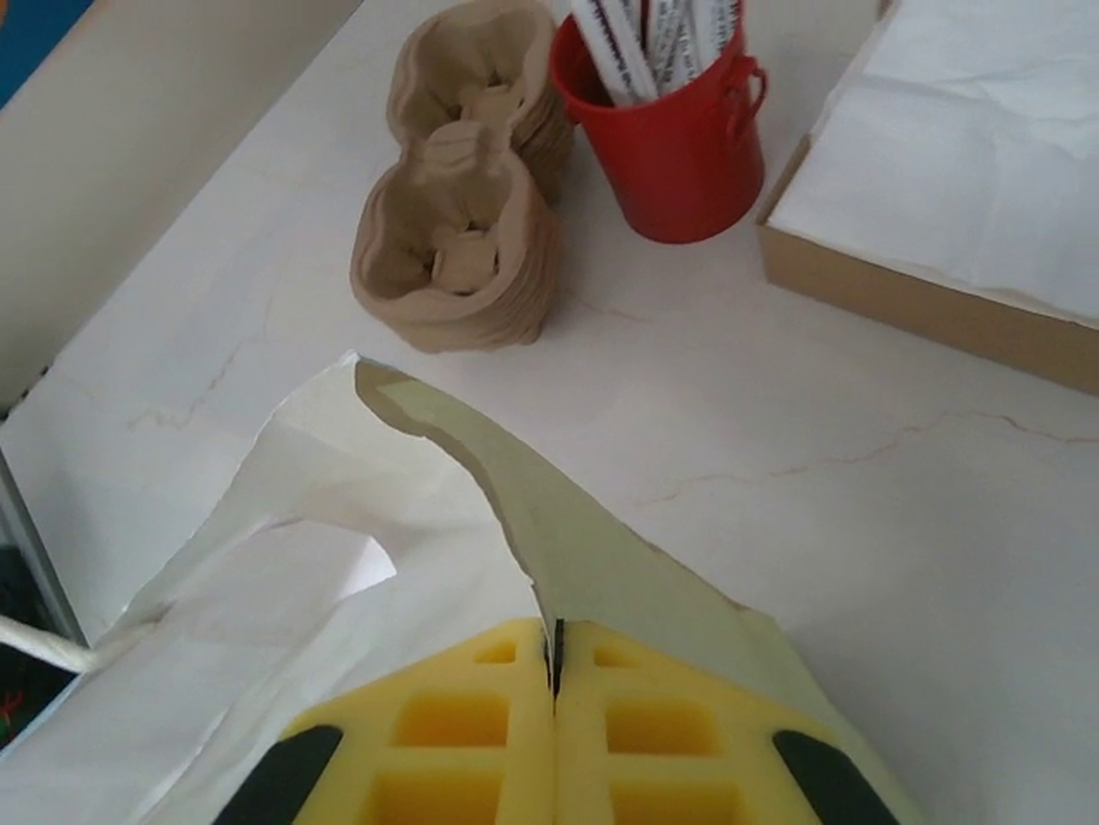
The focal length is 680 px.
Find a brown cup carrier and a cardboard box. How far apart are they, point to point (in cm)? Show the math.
Brown cup carrier: pixel (455, 262), depth: about 40.7 cm
Cardboard box: pixel (1058, 351), depth: about 28.7 cm
Difference across the image: about 28.2 cm
Depth difference = 40.7 - 28.7 = 12.0 cm
Straight-line distance = sqrt(difference across the image^2 + depth difference^2) = sqrt(28.2^2 + 12.0^2) = 30.6 cm
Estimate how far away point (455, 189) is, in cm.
39.1
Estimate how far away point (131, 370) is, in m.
0.585
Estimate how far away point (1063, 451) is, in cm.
29.7
